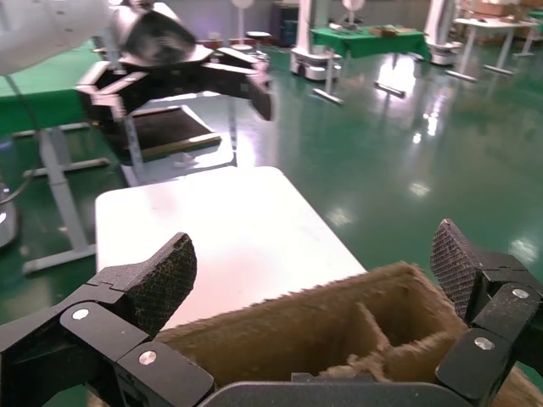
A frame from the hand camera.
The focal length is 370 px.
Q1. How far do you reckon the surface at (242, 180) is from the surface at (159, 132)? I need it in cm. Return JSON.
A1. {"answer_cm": 94.9}

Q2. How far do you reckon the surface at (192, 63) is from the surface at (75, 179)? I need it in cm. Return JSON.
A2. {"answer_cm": 222.6}

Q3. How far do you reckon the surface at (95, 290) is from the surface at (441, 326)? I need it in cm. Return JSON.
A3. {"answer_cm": 43.8}

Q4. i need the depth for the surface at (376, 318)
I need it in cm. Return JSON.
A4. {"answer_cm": 50.0}

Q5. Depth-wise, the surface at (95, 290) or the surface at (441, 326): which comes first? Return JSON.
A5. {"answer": "surface at (95, 290)"}

